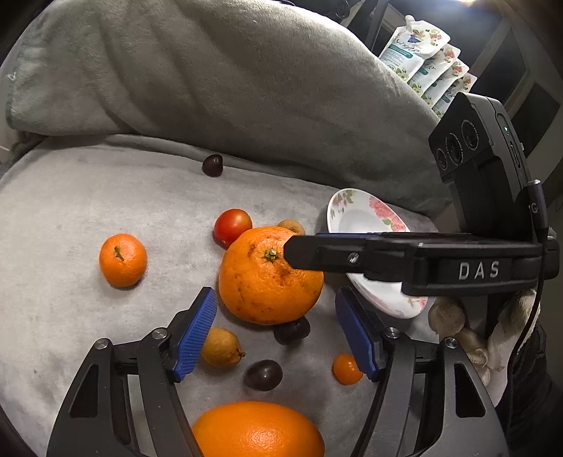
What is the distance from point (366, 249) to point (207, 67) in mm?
195

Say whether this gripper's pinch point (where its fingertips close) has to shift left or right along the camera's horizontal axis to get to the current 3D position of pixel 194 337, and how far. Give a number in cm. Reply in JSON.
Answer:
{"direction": "left", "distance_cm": 3.5}

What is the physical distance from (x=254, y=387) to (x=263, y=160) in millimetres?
245

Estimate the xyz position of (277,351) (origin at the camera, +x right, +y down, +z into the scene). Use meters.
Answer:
(0.000, 0.090, 0.148)

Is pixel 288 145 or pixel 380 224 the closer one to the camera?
pixel 288 145

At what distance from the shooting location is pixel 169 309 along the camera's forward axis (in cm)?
13.3

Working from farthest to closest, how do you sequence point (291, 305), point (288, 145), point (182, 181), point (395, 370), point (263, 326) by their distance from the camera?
point (288, 145), point (182, 181), point (263, 326), point (291, 305), point (395, 370)

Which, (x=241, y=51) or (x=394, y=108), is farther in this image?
(x=394, y=108)

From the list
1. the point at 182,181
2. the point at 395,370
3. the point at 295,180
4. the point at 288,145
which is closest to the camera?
the point at 395,370

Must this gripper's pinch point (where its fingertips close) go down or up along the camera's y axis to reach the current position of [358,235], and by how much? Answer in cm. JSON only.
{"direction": "up", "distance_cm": 3.4}

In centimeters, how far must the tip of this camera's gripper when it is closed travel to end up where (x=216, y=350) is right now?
5.4

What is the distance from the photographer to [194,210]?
188 mm

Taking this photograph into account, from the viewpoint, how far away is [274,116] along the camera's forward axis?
202mm

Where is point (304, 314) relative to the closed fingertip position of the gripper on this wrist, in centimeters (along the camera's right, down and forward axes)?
(1.8, 1.9, 0.8)

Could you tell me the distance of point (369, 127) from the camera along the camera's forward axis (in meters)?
0.225

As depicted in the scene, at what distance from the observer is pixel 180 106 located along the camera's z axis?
174 mm

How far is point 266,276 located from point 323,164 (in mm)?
201

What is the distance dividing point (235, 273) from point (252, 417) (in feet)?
0.277

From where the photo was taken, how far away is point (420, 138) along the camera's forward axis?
25.5cm

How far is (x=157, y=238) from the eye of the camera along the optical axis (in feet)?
0.516

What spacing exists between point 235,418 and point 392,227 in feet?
1.002

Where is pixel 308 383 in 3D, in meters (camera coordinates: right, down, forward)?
(0.025, 0.118, 0.140)

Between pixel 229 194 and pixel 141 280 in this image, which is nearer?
pixel 141 280

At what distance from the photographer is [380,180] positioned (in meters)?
0.331

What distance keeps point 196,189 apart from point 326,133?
0.156m

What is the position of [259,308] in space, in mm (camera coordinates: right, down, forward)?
(-10, 44, 122)

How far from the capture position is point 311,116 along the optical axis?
206mm
